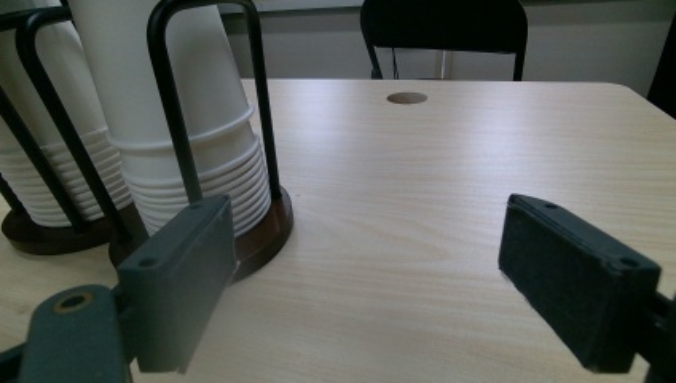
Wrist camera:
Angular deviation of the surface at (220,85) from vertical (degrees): 6
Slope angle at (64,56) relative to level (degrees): 84
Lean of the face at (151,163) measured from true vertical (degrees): 8
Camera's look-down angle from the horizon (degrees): 32
